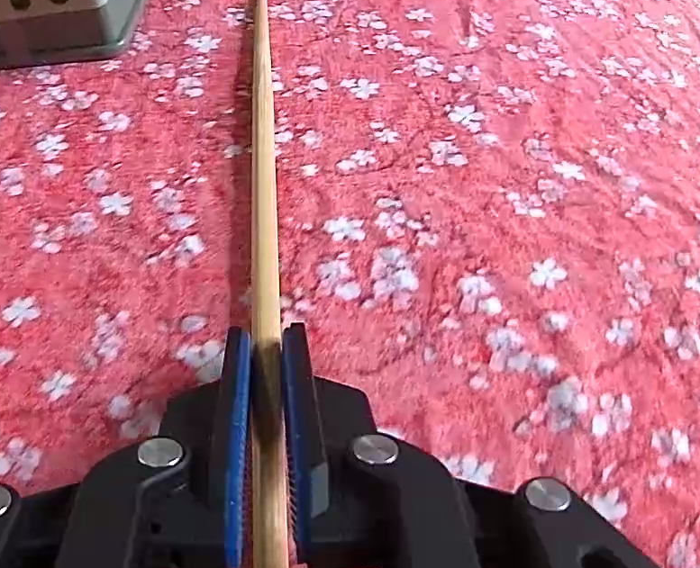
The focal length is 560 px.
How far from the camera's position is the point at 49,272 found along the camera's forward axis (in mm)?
140

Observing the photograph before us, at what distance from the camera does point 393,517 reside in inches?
2.71

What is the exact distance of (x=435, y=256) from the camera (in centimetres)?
14.8

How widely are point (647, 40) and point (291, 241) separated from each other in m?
0.196

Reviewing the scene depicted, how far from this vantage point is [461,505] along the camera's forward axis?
0.069 m

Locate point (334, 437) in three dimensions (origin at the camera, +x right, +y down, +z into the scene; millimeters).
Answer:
(-2, 24, 86)

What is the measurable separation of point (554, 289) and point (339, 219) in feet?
0.206

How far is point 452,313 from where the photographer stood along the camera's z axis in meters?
0.140

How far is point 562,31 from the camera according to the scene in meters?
0.212

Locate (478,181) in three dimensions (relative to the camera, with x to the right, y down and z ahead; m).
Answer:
(0.039, -0.030, 0.164)

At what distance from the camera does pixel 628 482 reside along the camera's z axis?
117 mm

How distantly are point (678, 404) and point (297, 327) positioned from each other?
0.102m

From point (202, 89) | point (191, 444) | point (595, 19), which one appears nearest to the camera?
point (191, 444)

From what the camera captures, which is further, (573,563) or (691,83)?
(691,83)

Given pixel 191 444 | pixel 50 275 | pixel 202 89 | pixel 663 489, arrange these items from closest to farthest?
1. pixel 191 444
2. pixel 663 489
3. pixel 50 275
4. pixel 202 89

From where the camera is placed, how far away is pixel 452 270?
0.146 metres

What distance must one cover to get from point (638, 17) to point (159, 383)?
26.3 centimetres

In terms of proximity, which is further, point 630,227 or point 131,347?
point 630,227

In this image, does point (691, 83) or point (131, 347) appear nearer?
point (131, 347)

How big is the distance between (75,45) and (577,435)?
21.9 centimetres

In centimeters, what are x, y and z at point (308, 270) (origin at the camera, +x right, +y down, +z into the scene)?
(-1.1, -0.4, 14.5)

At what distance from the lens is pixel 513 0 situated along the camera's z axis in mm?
223

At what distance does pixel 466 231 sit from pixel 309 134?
0.059 metres
